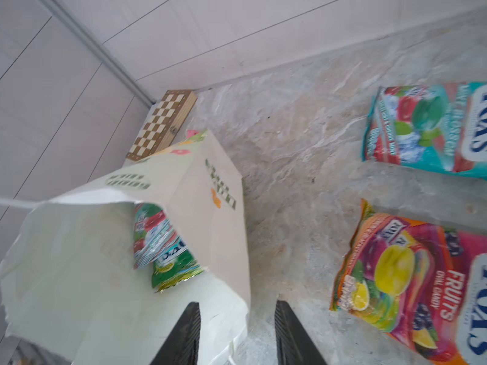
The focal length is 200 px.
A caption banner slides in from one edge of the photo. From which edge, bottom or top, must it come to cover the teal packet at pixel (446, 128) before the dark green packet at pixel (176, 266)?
Top.
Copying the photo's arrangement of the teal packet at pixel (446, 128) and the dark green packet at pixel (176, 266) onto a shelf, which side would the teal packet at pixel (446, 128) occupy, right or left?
Right.
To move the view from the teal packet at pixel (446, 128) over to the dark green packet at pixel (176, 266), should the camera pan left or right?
Left.
